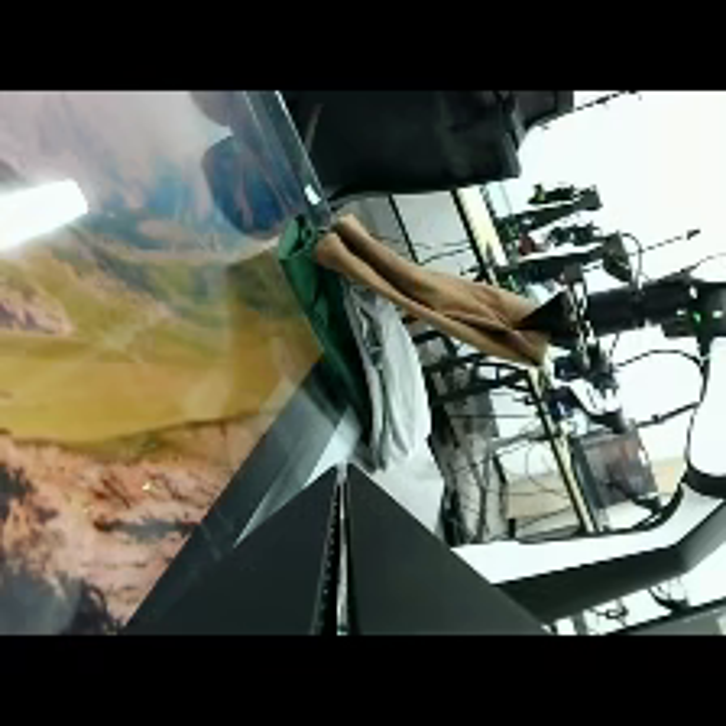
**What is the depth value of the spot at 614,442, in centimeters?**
301 centimeters

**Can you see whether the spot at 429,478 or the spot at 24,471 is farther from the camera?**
the spot at 429,478

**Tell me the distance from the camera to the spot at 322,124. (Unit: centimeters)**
172 centimeters

